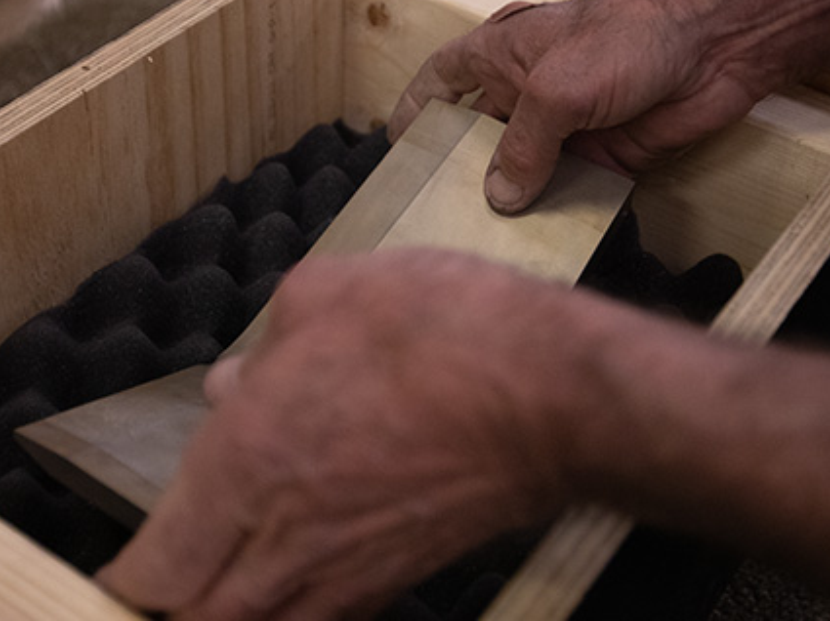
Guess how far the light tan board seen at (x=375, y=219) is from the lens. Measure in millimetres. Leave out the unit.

645

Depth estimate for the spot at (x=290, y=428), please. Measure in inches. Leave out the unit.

18.8

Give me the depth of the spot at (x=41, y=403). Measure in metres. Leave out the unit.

0.616

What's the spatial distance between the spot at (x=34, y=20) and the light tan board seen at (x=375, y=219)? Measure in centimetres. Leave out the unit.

31.5

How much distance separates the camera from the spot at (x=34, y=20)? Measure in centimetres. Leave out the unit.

88.8

